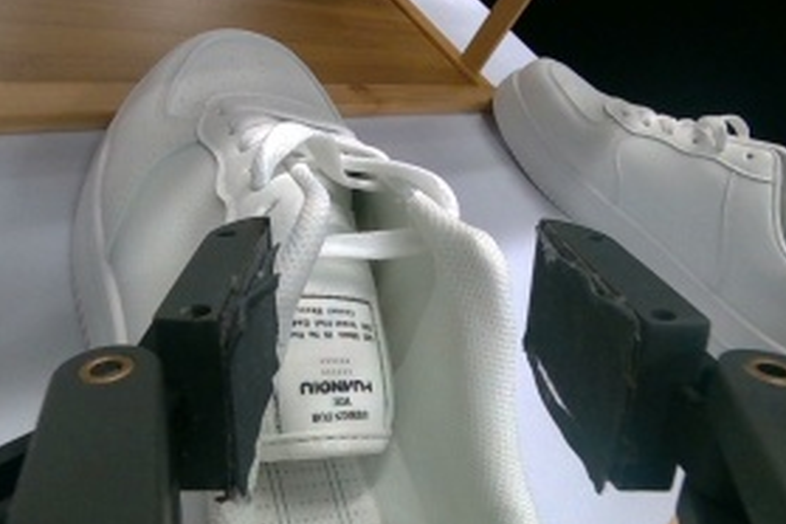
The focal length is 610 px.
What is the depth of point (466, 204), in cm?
37.4
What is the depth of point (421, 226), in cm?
16.4
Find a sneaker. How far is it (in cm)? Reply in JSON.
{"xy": [683, 187], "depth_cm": 38.7}
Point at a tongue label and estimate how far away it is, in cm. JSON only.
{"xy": [331, 407], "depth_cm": 16.2}
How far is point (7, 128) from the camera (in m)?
0.238
